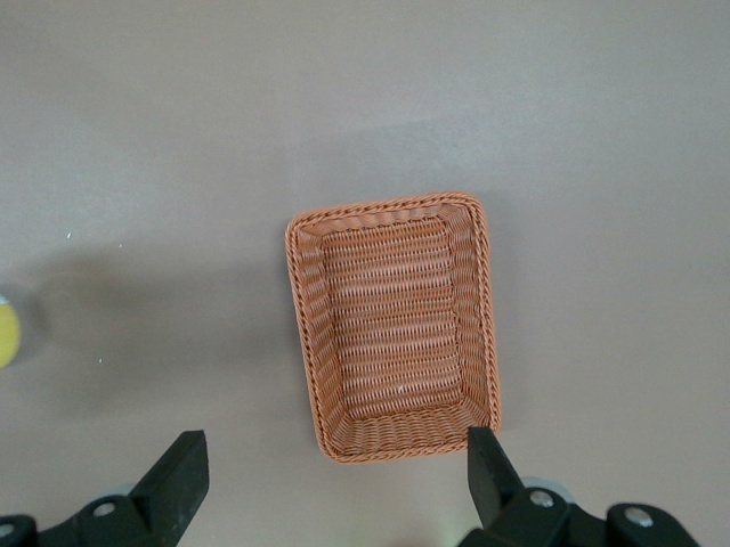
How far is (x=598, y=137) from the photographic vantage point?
561mm

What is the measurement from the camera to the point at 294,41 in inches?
21.62

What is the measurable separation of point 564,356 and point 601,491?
226mm

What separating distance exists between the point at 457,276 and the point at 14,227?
0.612m

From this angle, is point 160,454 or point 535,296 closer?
point 535,296

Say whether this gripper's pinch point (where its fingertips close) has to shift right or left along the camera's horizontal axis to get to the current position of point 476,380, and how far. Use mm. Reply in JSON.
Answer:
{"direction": "right", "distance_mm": 157}

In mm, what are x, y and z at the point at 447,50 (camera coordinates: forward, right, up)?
(547, 99, 280)

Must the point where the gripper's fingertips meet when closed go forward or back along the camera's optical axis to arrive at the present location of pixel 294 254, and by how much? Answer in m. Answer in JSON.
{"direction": "forward", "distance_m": 0.381}

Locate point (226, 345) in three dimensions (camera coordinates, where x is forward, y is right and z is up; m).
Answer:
(0.624, -0.200, -0.100)

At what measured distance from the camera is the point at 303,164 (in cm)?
57.7

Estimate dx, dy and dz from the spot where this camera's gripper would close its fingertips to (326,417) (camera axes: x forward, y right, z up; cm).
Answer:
(42.8, -4.4, -13.1)

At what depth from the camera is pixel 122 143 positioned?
22.74 inches

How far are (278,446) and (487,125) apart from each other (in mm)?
534

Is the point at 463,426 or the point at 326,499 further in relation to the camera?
the point at 326,499

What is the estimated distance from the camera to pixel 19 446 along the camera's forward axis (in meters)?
0.657

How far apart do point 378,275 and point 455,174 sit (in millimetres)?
166

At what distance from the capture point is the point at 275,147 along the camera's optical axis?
0.574 metres

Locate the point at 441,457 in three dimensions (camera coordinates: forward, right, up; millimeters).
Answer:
(646, 109, -268)

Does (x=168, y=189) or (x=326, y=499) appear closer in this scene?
(x=168, y=189)

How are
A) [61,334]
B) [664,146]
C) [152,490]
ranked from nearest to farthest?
[152,490]
[664,146]
[61,334]

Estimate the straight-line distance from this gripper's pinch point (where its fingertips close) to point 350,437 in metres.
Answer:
0.488

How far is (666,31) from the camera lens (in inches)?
21.07

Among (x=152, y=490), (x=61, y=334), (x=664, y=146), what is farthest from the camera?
(x=61, y=334)

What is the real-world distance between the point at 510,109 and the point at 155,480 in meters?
0.567

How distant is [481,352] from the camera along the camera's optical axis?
1.854 ft

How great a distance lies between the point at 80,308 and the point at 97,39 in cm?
35.9

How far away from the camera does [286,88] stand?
1.837 feet
